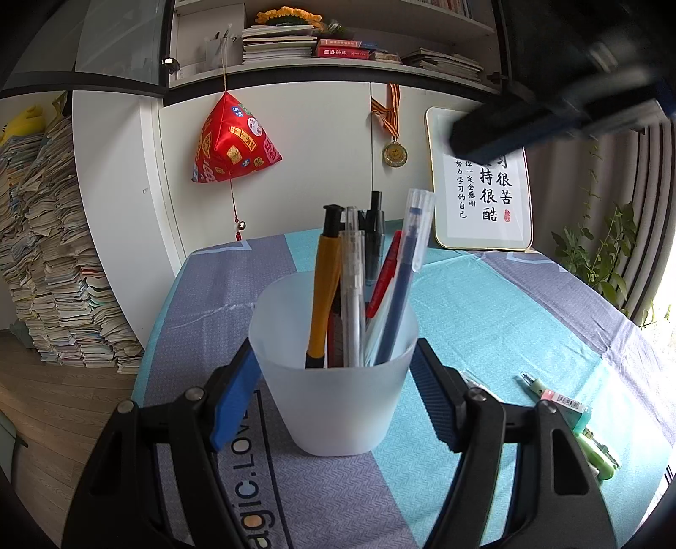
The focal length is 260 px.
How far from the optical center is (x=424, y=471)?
0.388 ft

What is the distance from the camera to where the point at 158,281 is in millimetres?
557

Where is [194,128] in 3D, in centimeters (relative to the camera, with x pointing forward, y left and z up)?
(45.8, 33.8, 34.2)

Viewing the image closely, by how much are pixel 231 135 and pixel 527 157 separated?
0.920 m

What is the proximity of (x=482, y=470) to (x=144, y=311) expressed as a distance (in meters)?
0.806

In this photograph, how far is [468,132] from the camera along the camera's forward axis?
7.1 cm

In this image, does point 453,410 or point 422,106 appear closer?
point 453,410

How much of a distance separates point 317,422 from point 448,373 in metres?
0.060

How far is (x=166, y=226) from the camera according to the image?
53.2 cm

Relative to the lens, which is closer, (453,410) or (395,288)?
(453,410)

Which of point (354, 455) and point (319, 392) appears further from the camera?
point (354, 455)

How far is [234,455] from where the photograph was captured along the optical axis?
0.128 meters

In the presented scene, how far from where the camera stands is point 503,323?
0.748 ft

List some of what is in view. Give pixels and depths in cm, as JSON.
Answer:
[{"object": "red pyramid ornament", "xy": [232, 143], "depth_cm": 38.6}, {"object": "desk", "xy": [485, 304], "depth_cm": 25.6}, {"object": "frosted white plastic cup", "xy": [333, 406], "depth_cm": 9.3}, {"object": "red pen", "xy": [383, 279], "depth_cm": 11.6}, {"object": "medal", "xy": [395, 153], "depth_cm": 60.8}, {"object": "capped blue gel pen", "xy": [407, 270], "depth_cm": 10.1}]

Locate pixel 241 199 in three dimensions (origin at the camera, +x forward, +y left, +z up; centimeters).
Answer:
(57.9, 24.0, 18.8)

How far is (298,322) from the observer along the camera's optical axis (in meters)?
0.142

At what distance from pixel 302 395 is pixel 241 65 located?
678 millimetres

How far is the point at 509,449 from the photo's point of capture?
11.7 cm
